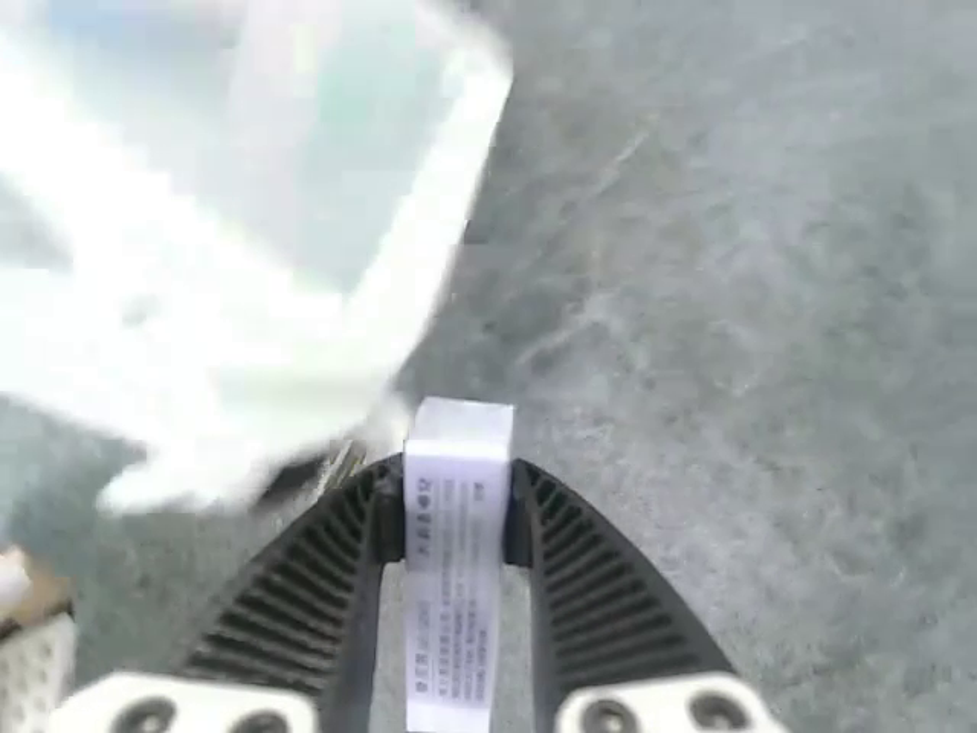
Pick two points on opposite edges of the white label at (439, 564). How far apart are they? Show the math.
Physical size ~ 1.7 cm
Edge pixels: (406, 563), (501, 567)
Size in pixels = sqrt((501 - 406)**2 + (567 - 563)**2) = 95 px
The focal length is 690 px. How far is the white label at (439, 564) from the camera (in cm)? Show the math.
Depth = focal length * physical size / size in pixels = 690 * 1.7 / 95 = 12.3 cm
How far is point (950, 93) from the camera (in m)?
0.280
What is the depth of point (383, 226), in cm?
27.5
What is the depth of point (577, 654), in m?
0.088
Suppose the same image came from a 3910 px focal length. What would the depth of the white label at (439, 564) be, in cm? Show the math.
Depth = focal length * physical size / size in pixels = 3910 * 1.7 / 95 = 70.0 cm
